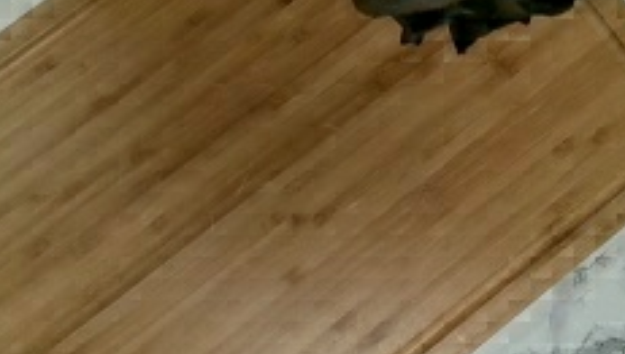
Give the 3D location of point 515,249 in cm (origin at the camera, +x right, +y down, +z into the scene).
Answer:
(10.7, 3.9, 44.3)

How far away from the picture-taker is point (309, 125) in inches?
17.85

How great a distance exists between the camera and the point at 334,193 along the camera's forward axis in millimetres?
446

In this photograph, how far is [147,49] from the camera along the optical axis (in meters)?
0.463

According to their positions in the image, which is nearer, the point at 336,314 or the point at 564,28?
the point at 336,314

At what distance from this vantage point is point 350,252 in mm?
440

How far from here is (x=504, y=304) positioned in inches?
17.31

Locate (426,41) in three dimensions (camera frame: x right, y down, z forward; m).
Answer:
(0.063, -0.075, 0.463)

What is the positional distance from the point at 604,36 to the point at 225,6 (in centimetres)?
21.1

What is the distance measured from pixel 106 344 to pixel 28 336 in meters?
0.042

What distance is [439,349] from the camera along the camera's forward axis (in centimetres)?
43.4

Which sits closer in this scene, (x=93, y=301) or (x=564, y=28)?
(x=93, y=301)

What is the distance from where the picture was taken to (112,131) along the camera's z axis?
454 millimetres

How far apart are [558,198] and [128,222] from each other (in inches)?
9.05

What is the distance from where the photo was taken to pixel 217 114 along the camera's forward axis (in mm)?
455

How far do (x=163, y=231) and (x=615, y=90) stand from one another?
0.257m

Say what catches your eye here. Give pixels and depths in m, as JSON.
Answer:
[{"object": "bamboo cutting board", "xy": [250, 220], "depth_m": 0.443}]
